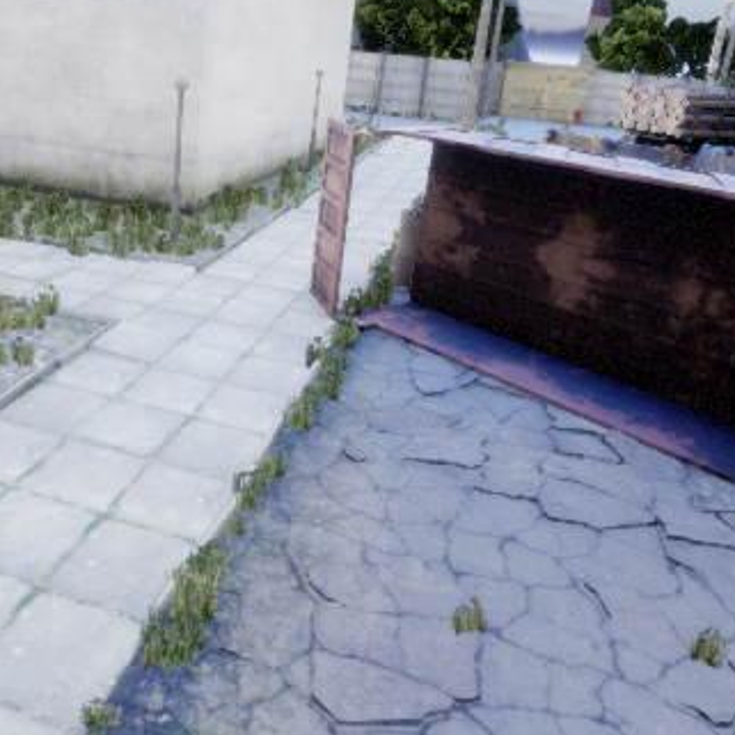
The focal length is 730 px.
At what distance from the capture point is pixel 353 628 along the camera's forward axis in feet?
19.9

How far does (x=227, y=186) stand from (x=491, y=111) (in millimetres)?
39915

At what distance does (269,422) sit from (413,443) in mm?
1676

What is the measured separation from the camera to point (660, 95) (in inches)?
1170

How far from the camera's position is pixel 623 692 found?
6060 millimetres

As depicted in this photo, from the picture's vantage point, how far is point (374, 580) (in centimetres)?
661

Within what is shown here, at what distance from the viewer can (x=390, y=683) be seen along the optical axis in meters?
5.69

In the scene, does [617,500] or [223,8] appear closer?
[617,500]

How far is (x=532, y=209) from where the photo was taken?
1104cm

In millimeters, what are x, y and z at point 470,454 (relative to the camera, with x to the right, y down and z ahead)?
(1054, 883, 8475)

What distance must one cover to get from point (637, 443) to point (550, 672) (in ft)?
13.5

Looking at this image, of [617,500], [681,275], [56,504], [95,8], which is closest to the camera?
[56,504]

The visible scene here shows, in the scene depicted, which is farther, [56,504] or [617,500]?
[617,500]

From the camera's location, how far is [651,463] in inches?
363

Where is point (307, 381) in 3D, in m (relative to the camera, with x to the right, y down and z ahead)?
(-0.81, 0.13, 9.53)

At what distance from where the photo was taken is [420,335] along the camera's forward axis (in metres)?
11.5

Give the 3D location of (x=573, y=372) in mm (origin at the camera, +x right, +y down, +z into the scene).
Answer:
(2823, -25, 11068)

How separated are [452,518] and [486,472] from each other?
97 cm

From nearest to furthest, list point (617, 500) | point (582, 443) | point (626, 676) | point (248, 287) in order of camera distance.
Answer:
point (626, 676) → point (617, 500) → point (582, 443) → point (248, 287)

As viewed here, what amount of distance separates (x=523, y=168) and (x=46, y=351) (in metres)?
7.29

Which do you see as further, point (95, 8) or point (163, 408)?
point (95, 8)

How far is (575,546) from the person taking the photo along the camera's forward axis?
7569mm

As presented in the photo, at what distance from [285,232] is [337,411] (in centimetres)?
848
